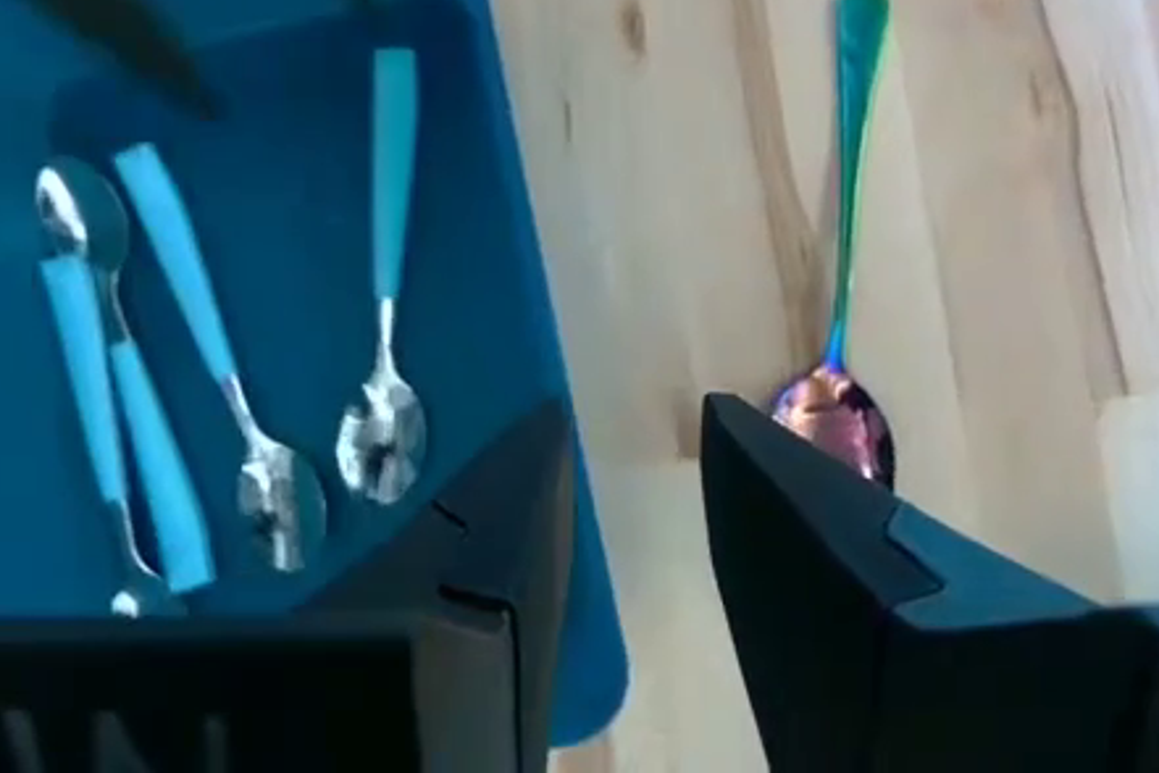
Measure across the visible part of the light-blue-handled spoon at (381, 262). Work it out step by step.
Actual size: about 15.7 cm
Endpoints: (381, 51), (381, 503)
Size in pixels = 503 - 51 = 452 px
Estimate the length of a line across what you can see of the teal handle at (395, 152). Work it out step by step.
Actual size: about 8.8 cm
Endpoints: (395, 48), (395, 295)
Size in pixels = 295 - 48 = 247 px
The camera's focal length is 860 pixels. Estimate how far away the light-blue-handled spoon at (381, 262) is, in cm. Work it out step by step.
Distance = focal length * actual size / size in pixels = 860 * 15.7 / 452 = 29.9 cm
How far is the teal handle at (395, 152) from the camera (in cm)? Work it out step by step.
Distance = focal length * actual size / size in pixels = 860 * 8.8 / 247 = 30.6 cm
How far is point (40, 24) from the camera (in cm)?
28.2
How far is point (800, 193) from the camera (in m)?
0.299
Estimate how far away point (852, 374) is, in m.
0.293
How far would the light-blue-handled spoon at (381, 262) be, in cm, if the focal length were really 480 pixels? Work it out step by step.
Distance = focal length * actual size / size in pixels = 480 * 15.7 / 452 = 16.7 cm
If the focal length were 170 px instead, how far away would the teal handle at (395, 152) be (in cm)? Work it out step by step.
Distance = focal length * actual size / size in pixels = 170 * 8.8 / 247 = 6.1 cm
